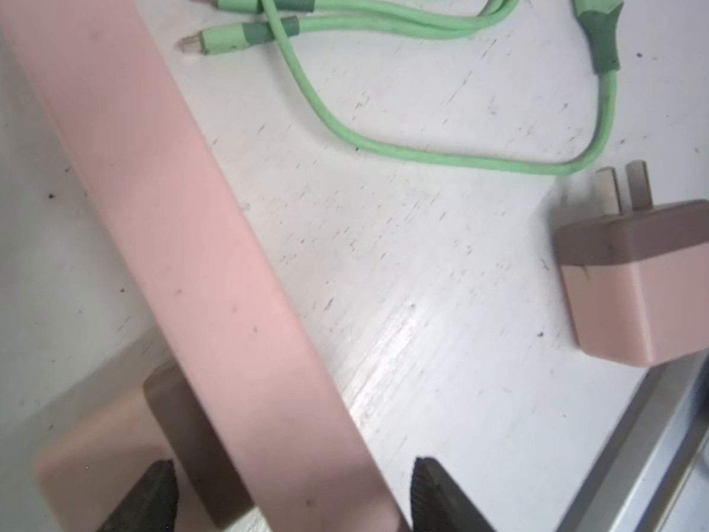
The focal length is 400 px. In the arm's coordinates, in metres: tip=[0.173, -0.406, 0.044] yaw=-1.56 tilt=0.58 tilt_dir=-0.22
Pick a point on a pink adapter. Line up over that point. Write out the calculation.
Pink adapter: at (104, 459)
Where the gripper would land: (297, 481)
Offset right in the image ≈ -0.048 m
Offset up in the image ≈ 0.003 m
Image right, in the arm's axes = (cos(yaw), sin(yaw)) = (cos(-1.56), sin(-1.56)) = (0.011, -1.000)
Image up, in the arm's axes = (-sin(yaw), cos(yaw)) = (1.000, 0.011)
Move = offset right × image right + offset up × image up = -0.048 × (0.011, -1.000) + 0.003 × (1.000, 0.011) = (0.002, 0.048) m
Goal = tip + move = (0.173, -0.406) + (0.002, 0.048) = (0.175, -0.358) m
Distance to move = √(0.002² + 0.048²) = 0.048 m
Lined up before moving (within 0.02 m)? 0.048 ≥ 0.02, so no
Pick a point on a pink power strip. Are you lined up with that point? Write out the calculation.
Pink power strip: at (134, 150)
Where the gripper would land: (297, 481)
Offset right in the image ≈ -0.037 m
Offset up in the image ≈ 0.070 m
Image right, in the arm's axes = (cos(yaw), sin(yaw)) = (cos(-1.56), sin(-1.56)) = (0.011, -1.000)
Image up, in the arm's axes = (-sin(yaw), cos(yaw)) = (1.000, 0.011)
Move = offset right × image right + offset up × image up = -0.037 × (0.011, -1.000) + 0.070 × (1.000, 0.011) = (0.070, 0.038) m
Goal = tip + move = (0.173, -0.406) + (0.070, 0.038) = (0.243, -0.368) m
Distance to move = √(0.070² + 0.038²) = 0.080 m
Lined up (within 0.02 m)? 0.080 ≥ 0.02, so no
